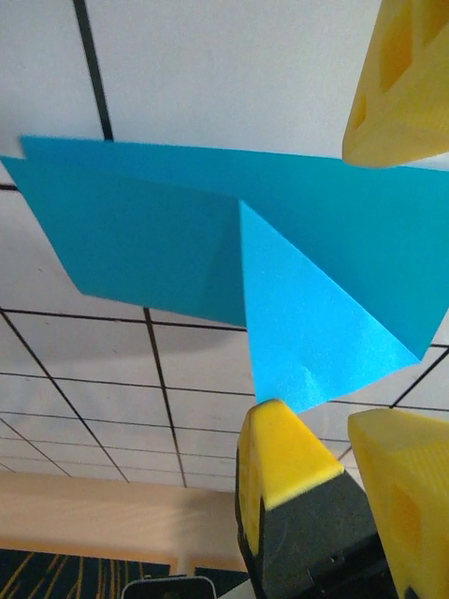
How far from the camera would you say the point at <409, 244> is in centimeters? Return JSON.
{"value_cm": 16.9}

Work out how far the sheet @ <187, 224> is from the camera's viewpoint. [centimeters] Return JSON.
{"value_cm": 16.0}

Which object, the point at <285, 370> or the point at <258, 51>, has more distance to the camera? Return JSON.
{"value": "point at <285, 370>"}

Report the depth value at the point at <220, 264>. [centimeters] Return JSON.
{"value_cm": 17.5}

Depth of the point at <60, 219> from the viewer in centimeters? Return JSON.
{"value_cm": 16.8}

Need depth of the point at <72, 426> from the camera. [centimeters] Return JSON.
{"value_cm": 42.0}

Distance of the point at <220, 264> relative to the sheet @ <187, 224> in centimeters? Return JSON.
{"value_cm": 2.6}

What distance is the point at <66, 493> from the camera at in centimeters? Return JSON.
{"value_cm": 69.0}

